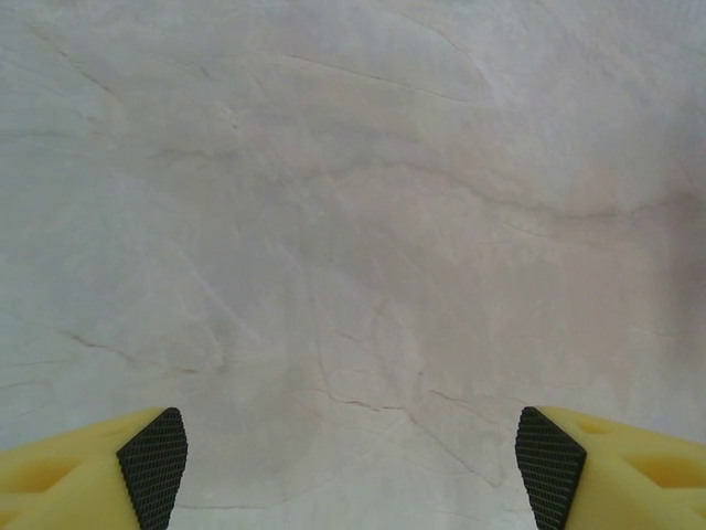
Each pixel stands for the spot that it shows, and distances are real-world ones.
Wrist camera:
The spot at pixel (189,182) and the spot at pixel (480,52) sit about 18 cm from each other.
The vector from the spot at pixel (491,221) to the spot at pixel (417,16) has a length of 12 cm.
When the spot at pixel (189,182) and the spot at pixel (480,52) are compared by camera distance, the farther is the spot at pixel (480,52).
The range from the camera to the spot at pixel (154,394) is 16 cm.
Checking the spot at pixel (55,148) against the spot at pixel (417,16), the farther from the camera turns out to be the spot at pixel (417,16).
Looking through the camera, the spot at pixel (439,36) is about 24 cm away.
